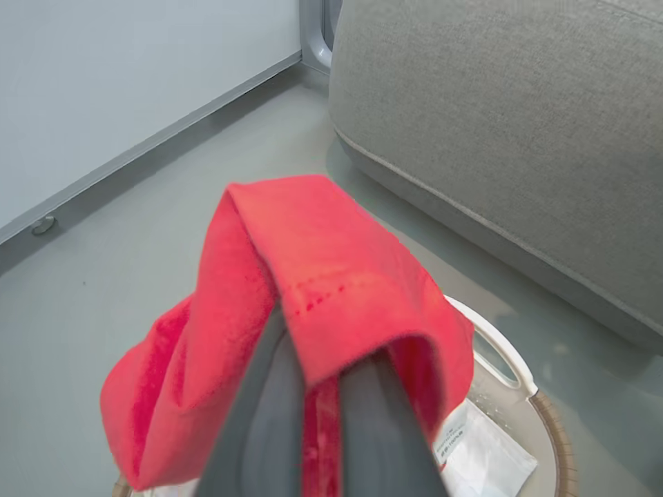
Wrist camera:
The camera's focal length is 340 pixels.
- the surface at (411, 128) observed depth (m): 0.365
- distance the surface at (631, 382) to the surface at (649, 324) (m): 0.125
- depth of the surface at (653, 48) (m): 0.225
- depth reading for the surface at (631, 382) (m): 0.414
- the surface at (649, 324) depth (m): 0.339
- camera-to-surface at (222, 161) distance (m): 0.573
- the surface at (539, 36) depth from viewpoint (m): 0.255
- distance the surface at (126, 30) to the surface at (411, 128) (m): 0.369
